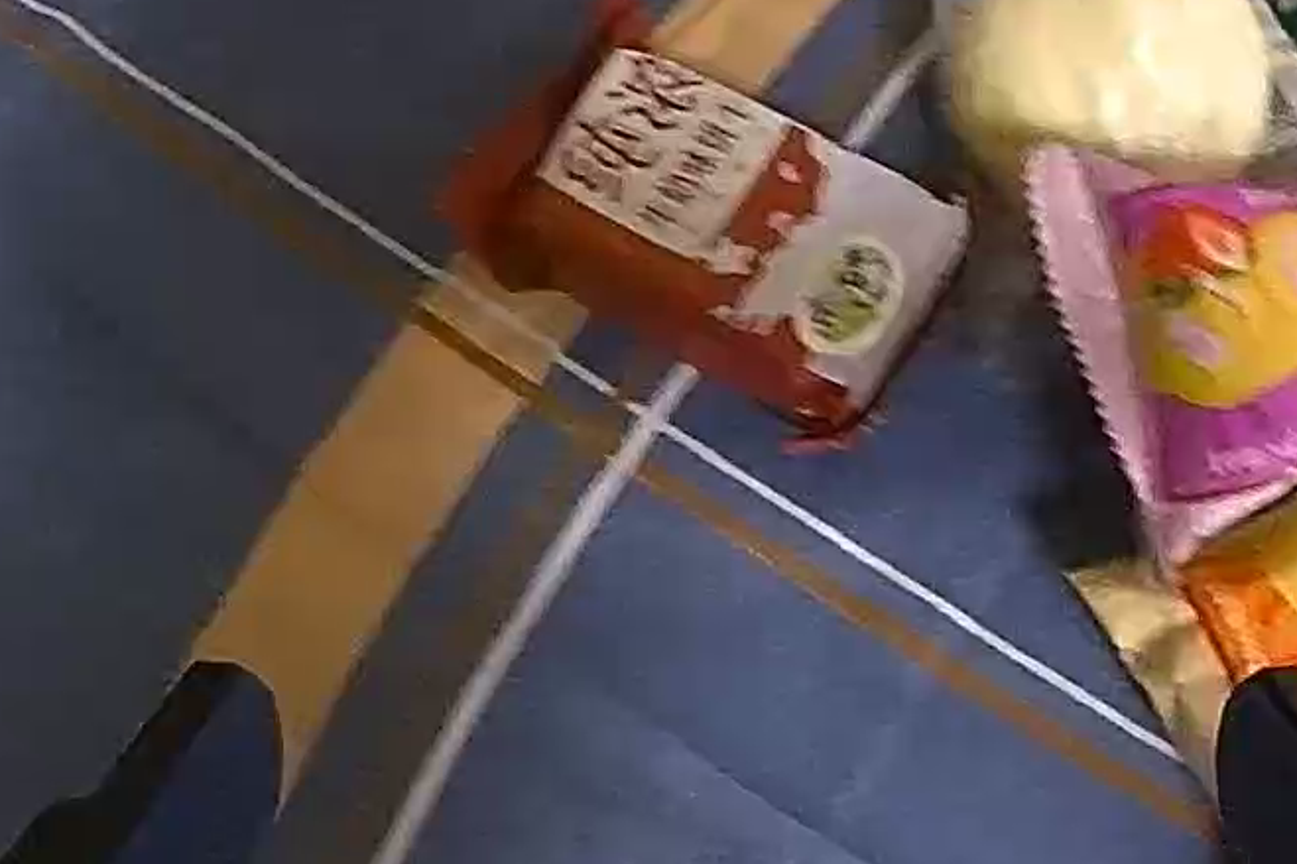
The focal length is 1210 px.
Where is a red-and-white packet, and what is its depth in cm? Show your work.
Location: (652, 193)
Edges: (522, 108), (902, 354)
Span in pixels = sqrt((902 - 522)**2 + (354 - 108)**2) = 453 px
True span ~ 7.2 cm
Distance from the camera = focal length * true span / span in pixels = 1210 * 7.2 / 453 = 19.2 cm
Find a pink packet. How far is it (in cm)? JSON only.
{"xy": [1264, 335], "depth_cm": 15.8}
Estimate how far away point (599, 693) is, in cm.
18.1
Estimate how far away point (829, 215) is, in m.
0.19
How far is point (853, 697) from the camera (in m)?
0.18
